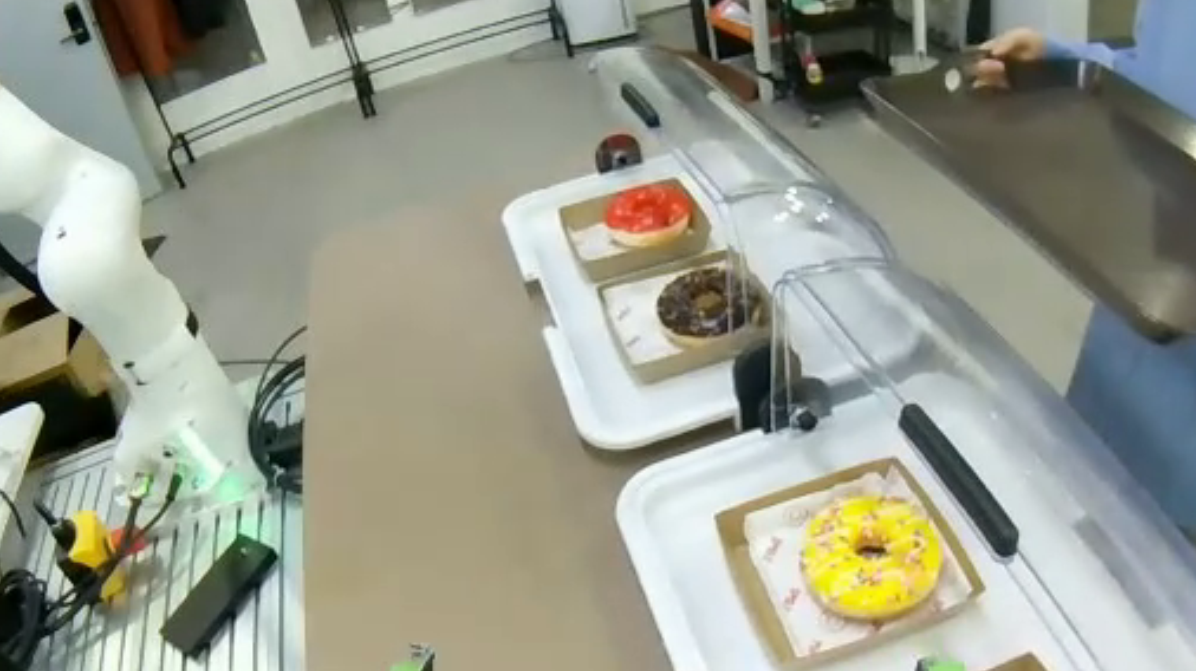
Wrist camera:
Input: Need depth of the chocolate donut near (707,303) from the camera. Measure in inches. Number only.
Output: 30.2
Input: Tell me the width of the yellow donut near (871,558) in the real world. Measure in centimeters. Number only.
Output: 9.3
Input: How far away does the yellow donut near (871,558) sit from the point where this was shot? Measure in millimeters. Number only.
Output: 566
